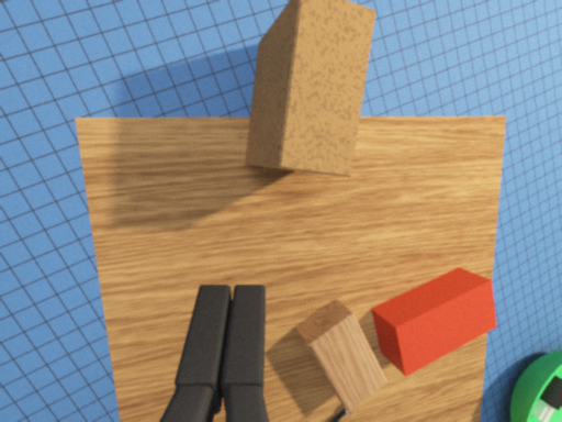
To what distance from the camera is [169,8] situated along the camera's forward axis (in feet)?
0.496

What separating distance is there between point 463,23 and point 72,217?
0.831 ft

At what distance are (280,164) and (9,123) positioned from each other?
12.2 cm

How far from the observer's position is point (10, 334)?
0.500 feet

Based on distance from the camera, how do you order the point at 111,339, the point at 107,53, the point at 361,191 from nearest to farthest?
1. the point at 107,53
2. the point at 111,339
3. the point at 361,191

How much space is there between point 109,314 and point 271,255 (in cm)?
9.1

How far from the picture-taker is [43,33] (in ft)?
0.453

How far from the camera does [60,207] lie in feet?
0.494

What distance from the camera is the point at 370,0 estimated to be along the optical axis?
0.596 feet

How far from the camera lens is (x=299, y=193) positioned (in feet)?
0.613

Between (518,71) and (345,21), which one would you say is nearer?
(345,21)

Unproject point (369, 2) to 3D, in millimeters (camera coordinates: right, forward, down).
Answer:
(50, 182, -118)

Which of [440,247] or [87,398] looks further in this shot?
[440,247]

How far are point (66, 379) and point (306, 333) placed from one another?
12.9 cm

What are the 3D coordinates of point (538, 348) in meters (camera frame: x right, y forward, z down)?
(0.227, 0.281, 0.121)

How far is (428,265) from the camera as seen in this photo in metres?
0.226

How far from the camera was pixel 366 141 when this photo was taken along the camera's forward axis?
195 millimetres

